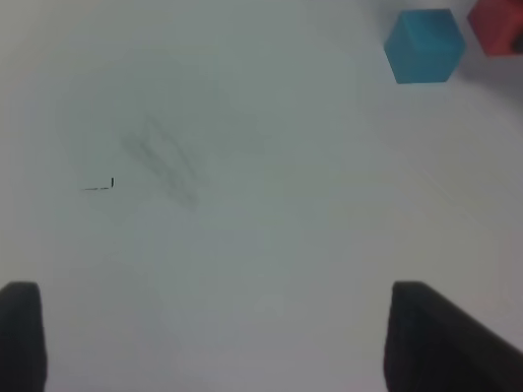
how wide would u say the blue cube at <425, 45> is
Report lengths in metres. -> Maybe 0.058 metres.
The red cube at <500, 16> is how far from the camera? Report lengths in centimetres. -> That's 40.2 centimetres.
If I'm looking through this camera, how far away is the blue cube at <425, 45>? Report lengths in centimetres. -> It's 43.4 centimetres away.
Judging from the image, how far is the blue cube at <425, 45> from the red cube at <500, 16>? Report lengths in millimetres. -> It's about 50 millimetres.
